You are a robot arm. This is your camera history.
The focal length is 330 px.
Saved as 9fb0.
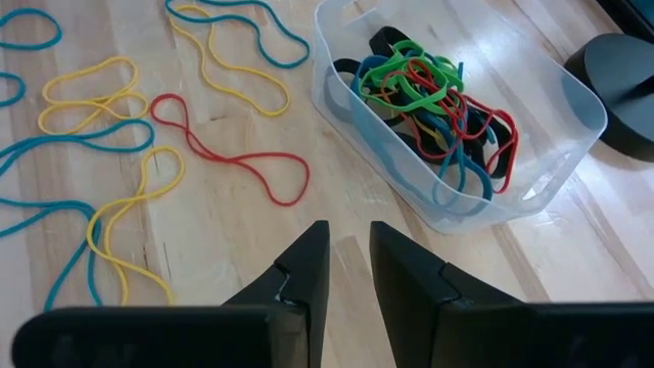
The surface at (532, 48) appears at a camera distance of 381 millimetres.
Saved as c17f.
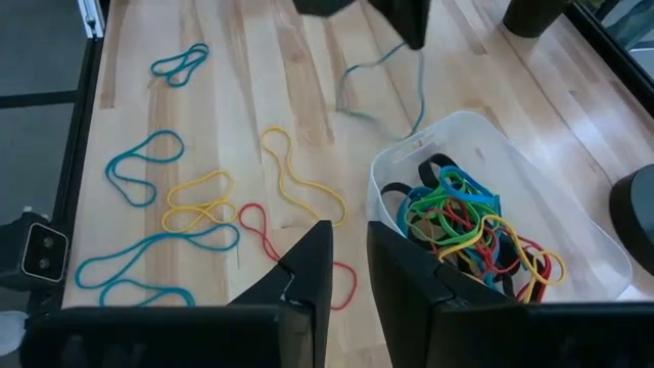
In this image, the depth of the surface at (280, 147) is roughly 382 millimetres.
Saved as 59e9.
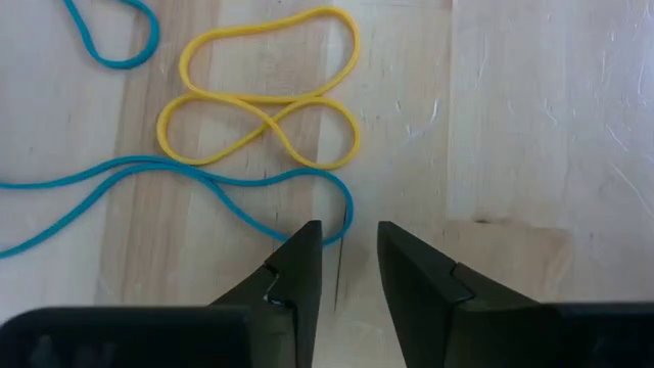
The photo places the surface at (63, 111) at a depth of 124 millimetres.
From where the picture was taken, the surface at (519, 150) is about 117 millimetres away.
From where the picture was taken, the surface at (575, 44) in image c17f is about 525 millimetres away.
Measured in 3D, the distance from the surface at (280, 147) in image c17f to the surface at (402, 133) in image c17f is 149 millimetres.
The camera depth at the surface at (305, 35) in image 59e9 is 126 millimetres.
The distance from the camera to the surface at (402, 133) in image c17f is 407 millimetres.
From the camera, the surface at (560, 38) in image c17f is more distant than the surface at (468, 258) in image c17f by 221 millimetres.
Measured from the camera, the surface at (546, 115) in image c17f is 443 millimetres away.
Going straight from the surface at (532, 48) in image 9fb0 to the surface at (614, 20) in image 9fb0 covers 161 millimetres.
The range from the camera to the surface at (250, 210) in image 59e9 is 117 millimetres.
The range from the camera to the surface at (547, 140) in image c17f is 423 millimetres.
